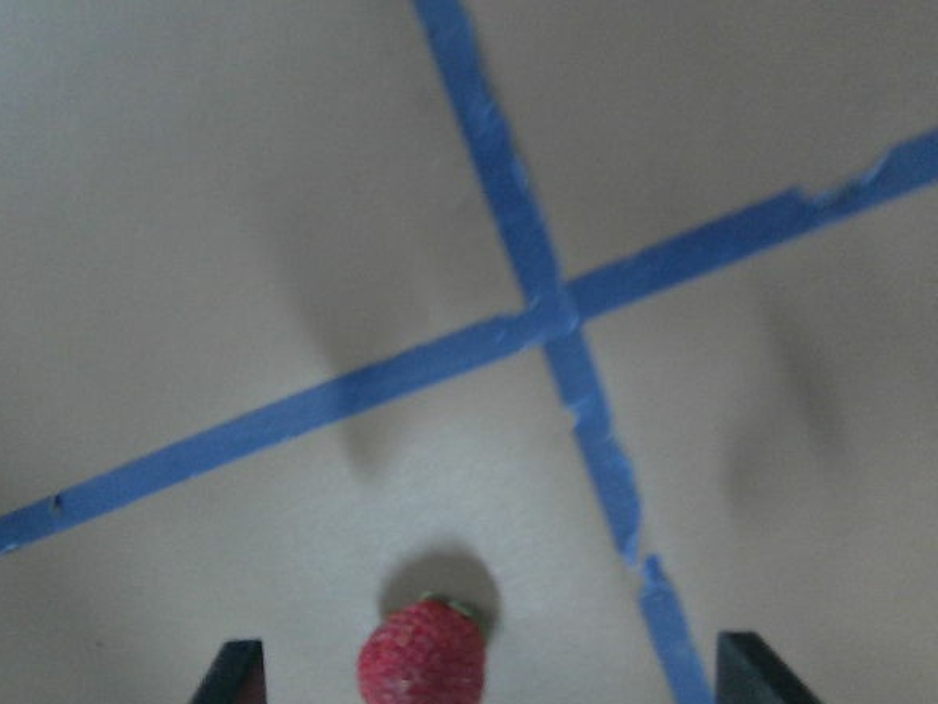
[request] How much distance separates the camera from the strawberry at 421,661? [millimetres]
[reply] Its depth is about 170mm.
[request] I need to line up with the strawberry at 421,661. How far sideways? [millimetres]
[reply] Probably 14mm left.
